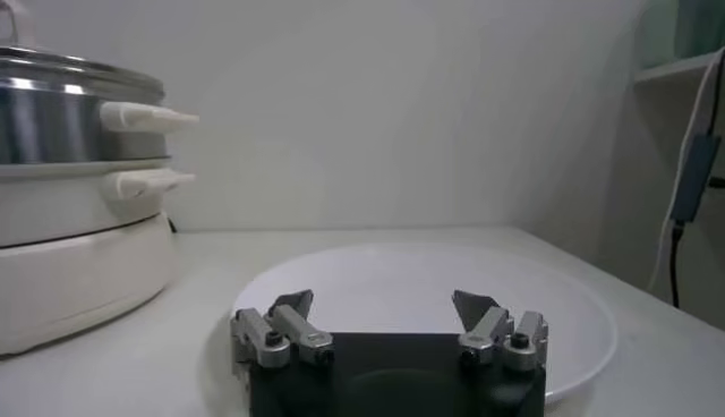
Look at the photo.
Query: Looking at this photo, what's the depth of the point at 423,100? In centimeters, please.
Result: 67.5 cm.
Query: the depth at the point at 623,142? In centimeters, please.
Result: 70.8 cm.
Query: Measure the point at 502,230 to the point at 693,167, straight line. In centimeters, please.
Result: 29.6 cm.
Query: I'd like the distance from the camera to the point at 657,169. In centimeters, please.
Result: 72.2 cm.
